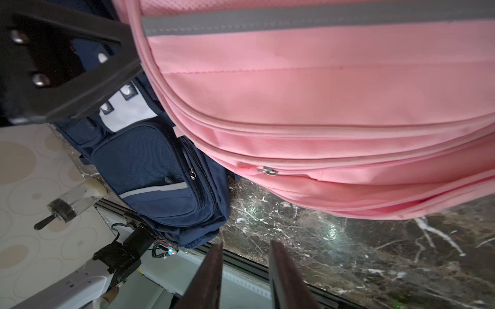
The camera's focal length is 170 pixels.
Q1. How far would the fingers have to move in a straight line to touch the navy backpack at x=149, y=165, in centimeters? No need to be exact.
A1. 25

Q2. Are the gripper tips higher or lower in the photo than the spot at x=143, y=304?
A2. higher

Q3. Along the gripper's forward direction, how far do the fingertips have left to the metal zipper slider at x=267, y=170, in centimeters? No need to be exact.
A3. 6

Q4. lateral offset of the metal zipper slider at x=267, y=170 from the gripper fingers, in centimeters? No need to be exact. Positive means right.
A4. 2

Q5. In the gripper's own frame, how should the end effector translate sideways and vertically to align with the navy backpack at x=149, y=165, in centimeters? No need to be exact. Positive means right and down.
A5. -16, 5

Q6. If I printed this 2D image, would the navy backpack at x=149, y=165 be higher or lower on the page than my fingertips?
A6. higher

